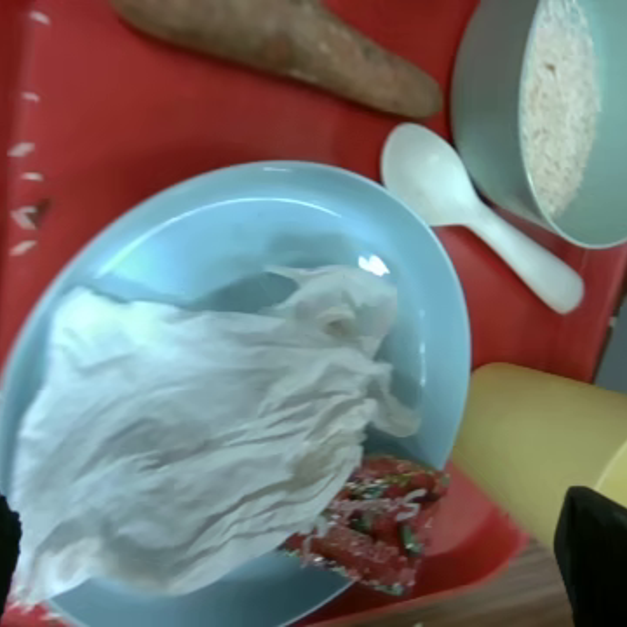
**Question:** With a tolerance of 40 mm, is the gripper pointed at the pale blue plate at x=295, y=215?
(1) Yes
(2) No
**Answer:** 1

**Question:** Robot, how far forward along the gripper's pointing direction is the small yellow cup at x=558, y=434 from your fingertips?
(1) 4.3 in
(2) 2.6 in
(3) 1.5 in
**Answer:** 1

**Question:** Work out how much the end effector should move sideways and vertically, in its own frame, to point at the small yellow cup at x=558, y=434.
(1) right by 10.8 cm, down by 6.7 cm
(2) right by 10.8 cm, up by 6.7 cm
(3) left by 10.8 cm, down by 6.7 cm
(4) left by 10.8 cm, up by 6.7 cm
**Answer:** 1

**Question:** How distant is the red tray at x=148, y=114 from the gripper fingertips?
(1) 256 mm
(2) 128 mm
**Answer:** 2

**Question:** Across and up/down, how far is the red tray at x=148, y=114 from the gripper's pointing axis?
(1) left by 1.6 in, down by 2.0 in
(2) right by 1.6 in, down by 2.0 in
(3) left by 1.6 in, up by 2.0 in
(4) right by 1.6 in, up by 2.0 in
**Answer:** 3

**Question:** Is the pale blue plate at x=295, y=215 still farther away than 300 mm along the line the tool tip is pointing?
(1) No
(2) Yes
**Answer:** 1

